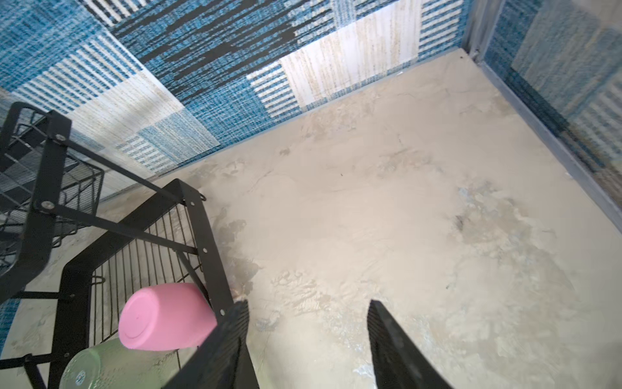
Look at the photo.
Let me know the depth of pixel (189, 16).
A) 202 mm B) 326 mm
B
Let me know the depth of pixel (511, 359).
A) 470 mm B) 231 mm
B
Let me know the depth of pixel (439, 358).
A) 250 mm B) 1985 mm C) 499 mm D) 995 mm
A
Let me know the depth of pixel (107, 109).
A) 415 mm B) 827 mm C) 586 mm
A
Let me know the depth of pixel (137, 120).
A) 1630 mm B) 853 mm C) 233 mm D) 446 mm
D
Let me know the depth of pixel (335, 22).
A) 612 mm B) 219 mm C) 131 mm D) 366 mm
D
